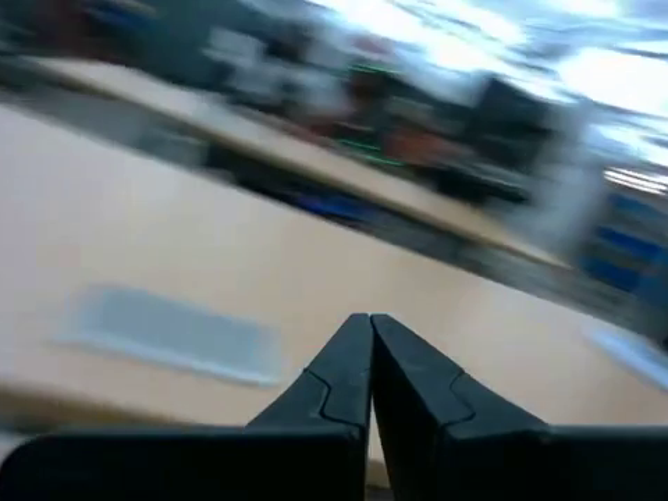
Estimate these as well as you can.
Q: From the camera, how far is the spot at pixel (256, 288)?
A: About 22.8 in
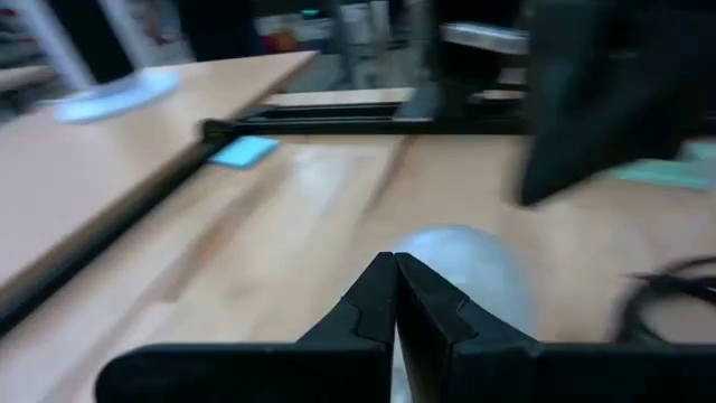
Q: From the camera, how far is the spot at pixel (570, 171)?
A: About 4.8 in
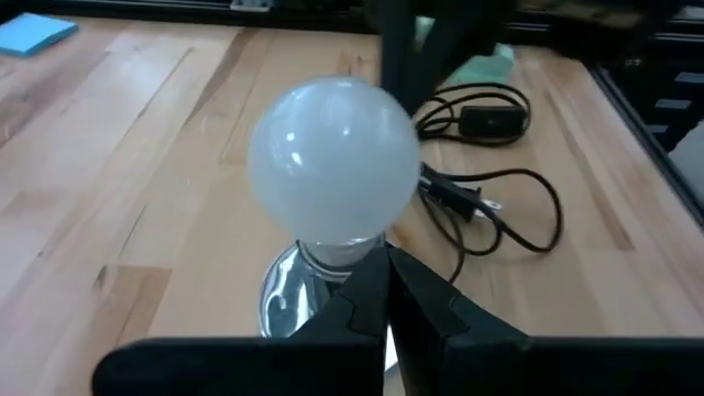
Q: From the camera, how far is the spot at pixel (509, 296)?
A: About 9.0 in
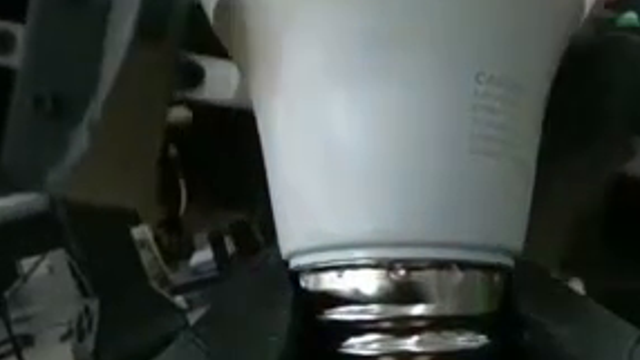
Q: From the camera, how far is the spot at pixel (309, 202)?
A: About 3.6 in
